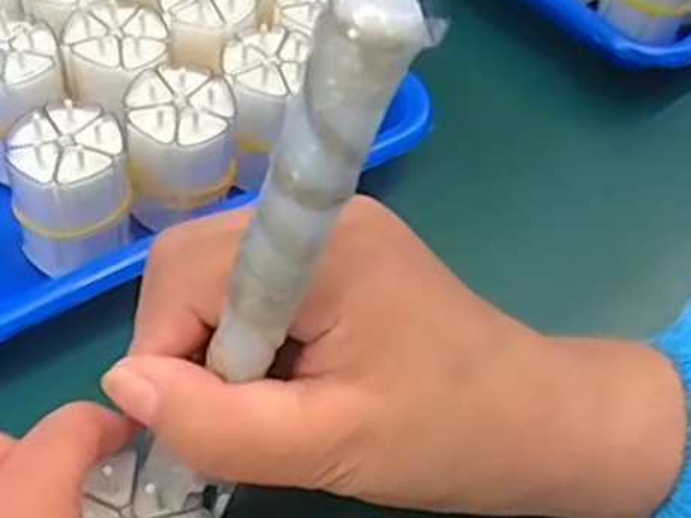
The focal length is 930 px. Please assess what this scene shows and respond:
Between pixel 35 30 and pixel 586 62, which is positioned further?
pixel 586 62

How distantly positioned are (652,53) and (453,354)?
0.266 meters

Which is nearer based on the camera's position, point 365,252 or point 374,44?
point 374,44

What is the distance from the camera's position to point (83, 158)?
299mm

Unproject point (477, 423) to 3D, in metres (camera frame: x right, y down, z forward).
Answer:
(0.031, 0.039, 0.223)

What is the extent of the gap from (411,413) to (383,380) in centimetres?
1.1

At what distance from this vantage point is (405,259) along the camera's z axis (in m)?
0.224

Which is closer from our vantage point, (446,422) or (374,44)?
(374,44)

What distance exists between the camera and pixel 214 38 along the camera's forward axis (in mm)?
344

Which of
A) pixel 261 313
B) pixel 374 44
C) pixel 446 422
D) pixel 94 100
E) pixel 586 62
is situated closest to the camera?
pixel 374 44

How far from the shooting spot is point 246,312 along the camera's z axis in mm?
198

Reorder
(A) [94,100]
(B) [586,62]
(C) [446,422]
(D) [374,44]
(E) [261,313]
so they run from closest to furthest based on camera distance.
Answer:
1. (D) [374,44]
2. (E) [261,313]
3. (C) [446,422]
4. (A) [94,100]
5. (B) [586,62]

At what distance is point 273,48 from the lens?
34.3 centimetres

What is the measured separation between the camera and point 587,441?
0.241 meters

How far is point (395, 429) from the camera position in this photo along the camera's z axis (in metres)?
0.217

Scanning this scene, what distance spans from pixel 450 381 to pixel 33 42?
0.207 meters

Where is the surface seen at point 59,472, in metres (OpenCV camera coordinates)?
(-0.066, 0.050, 0.212)

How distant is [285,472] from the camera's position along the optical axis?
0.216 meters

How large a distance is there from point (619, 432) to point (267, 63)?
0.178m

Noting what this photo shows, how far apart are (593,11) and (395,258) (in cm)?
27.6

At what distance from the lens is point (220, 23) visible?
1.147ft

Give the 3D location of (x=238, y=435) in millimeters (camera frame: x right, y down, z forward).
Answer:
(-24, 40, 211)

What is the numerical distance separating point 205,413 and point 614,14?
31.1cm
